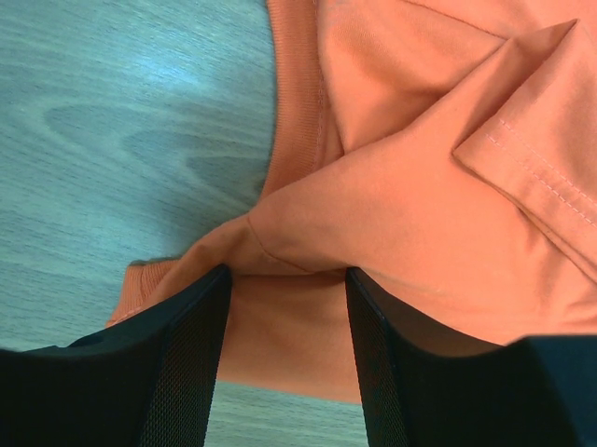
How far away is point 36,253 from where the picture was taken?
13.8cm

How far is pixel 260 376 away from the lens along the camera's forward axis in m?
0.16

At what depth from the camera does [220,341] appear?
0.13 m

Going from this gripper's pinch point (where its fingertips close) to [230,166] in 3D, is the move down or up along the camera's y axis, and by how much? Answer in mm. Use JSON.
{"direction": "up", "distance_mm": 41}

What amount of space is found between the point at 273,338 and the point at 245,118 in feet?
0.30

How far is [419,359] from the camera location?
0.06m

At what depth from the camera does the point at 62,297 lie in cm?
14.4

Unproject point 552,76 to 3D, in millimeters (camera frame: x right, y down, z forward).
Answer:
(103, -62, 148)

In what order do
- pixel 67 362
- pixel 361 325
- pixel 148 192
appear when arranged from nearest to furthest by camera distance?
pixel 67 362, pixel 361 325, pixel 148 192

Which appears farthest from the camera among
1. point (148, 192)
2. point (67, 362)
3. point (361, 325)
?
point (148, 192)

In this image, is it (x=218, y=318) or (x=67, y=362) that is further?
(x=218, y=318)

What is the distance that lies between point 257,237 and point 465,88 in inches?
3.94

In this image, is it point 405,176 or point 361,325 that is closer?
point 361,325

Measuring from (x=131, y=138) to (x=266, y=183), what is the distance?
0.05m

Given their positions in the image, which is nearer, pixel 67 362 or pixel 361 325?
pixel 67 362

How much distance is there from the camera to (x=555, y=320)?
0.613 feet

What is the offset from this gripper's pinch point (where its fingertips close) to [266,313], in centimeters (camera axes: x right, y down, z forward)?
(-0.9, 2.0, 0.5)

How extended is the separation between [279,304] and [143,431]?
85 mm

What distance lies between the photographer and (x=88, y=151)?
131 mm

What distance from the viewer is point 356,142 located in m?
0.14

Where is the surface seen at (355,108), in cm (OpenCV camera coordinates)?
(2.1, -4.6, 13.9)

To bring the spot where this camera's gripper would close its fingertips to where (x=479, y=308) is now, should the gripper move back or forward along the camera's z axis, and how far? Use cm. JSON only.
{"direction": "forward", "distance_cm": 2.6}

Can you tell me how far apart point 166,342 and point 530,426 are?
70 millimetres

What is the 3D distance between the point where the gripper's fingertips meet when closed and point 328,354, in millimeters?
48

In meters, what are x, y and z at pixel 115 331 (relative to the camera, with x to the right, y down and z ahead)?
(-0.042, 0.023, 0.081)

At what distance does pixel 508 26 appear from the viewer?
0.464 feet

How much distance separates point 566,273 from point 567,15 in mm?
116
